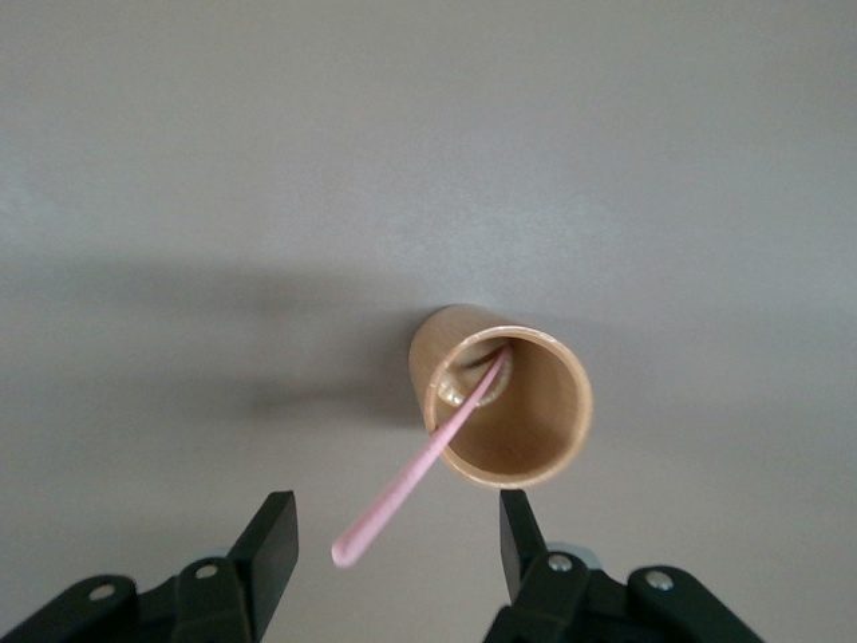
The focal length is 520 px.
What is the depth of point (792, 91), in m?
0.356
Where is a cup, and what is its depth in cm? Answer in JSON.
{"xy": [525, 432], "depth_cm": 28.8}
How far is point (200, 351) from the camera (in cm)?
34.4
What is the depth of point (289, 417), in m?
0.355
